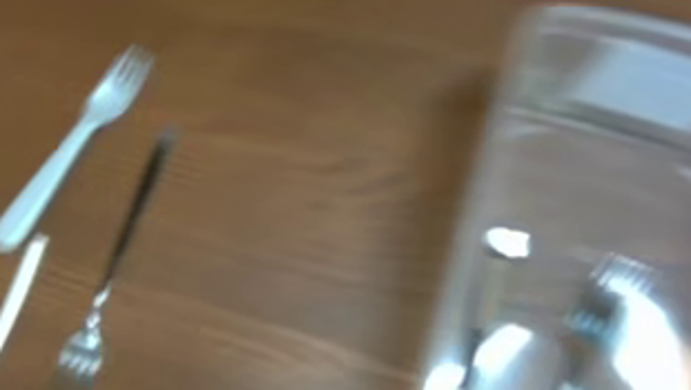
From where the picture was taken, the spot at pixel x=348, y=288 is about 46.2 cm away.
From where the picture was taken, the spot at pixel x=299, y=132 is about 49.3 cm away.
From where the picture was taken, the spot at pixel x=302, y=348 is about 44.5 cm away.
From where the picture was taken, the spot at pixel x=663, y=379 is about 46.9 cm away.
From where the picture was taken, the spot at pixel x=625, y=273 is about 48.8 cm away.
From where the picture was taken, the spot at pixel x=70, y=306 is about 43.4 cm away.
